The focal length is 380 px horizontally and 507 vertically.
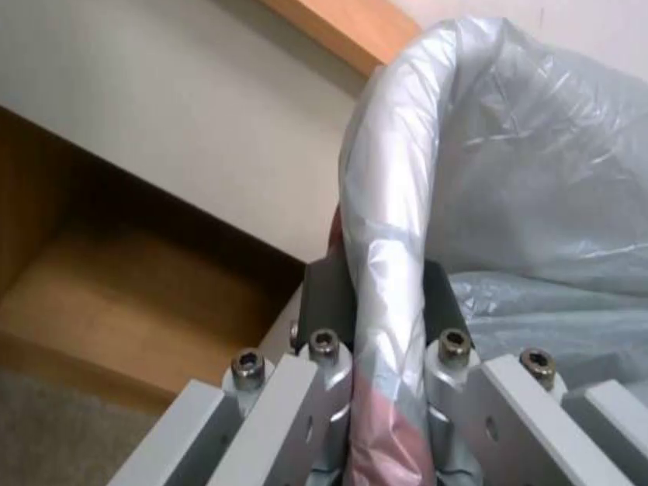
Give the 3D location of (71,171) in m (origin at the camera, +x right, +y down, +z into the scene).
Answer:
(-0.333, -0.071, 0.502)

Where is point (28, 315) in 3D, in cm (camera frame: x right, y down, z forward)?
(-34.4, 6.3, 44.3)

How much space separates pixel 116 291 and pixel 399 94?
0.501 meters

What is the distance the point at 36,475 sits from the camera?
0.411m

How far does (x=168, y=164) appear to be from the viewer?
317 millimetres

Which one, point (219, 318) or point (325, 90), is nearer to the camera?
point (325, 90)

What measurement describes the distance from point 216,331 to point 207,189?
27.2cm

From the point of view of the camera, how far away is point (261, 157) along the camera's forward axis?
0.313 meters

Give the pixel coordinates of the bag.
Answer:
(394, 278)

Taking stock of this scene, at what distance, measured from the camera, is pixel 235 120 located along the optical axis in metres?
0.298

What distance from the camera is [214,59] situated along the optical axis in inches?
10.93

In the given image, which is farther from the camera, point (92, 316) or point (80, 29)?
point (92, 316)

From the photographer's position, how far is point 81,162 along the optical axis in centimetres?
52.3

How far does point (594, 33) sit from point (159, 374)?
73.7 centimetres

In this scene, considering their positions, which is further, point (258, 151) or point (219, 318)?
point (219, 318)

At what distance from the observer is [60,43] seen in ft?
0.898

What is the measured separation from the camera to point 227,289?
2.017ft

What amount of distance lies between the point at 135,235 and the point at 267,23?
1.380 ft
